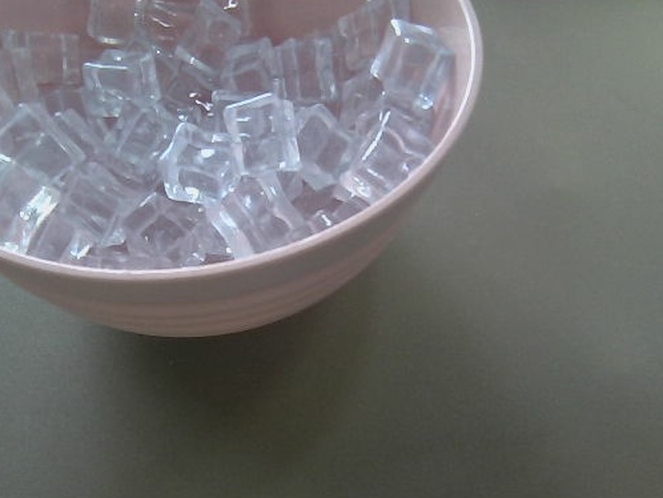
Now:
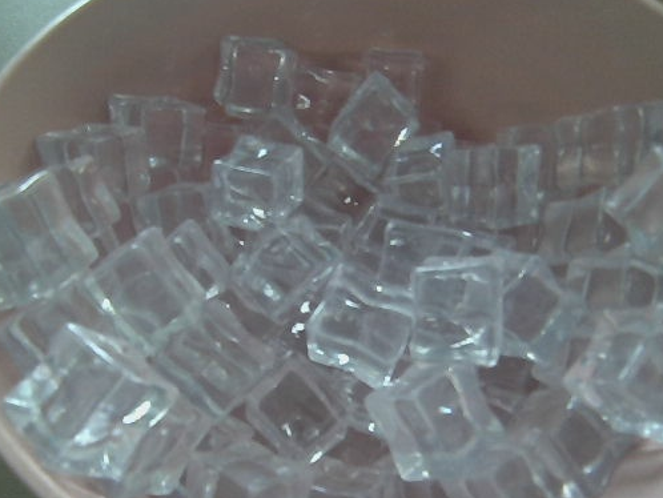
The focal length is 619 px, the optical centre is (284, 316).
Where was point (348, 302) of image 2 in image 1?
[192, 154]
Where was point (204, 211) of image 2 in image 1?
[83, 108]
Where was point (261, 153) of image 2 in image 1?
[122, 57]
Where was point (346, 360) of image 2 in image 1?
[193, 194]
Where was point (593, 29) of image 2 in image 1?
out of view
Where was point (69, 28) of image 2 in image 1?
out of view
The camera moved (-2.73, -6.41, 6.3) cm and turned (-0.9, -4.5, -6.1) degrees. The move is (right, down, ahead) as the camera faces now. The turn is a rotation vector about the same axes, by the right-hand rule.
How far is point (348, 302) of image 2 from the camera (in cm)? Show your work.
In image 1: (192, 154)
Lens distortion: small
With the camera's turn undone = (192, 154) rotated by (0.9, 4.5, 6.1) degrees = (259, 139)
Parallax in y = 139 - 302 = -163 px
Pixels from centre = 139 - 316 = -177 px
Depth = (focal length · move down - pixels from centre · move ahead) / parallax = (619 · (-6.41) - (-177) · 6.3) / (-163) = (-3967.79 - (-1115.1)) / (-163) = -2852.69 / (-163) = 17.5 cm
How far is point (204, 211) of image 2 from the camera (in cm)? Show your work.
In image 1: (83, 108)
Lens distortion: small
With the camera's turn undone = (83, 108) rotated by (0.9, 4.5, 6.1) degrees = (158, 84)
Parallax in y = 84 - 211 = -127 px
Pixels from centre = 84 - 316 = -232 px
Depth = (focal length · move down - pixels from centre · move ahead) / parallax = (619 · (-6.41) - (-232) · 6.3) / (-127) = (-3967.79 - (-1461.6)) / (-127) = -2506.19 / (-127) = 19.7 cm
